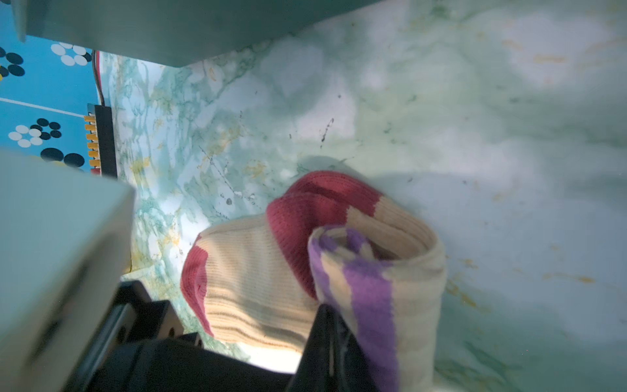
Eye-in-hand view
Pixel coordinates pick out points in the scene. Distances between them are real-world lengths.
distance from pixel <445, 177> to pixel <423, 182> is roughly 0.008 meters
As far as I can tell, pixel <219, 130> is 0.168 meters from the camera.
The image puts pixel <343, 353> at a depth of 0.066 meters.
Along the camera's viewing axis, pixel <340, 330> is 0.075 meters out.
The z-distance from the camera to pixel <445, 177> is 0.080 meters.
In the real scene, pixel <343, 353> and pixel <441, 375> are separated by 0.052 meters, point to point.
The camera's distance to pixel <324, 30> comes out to 0.103 meters.
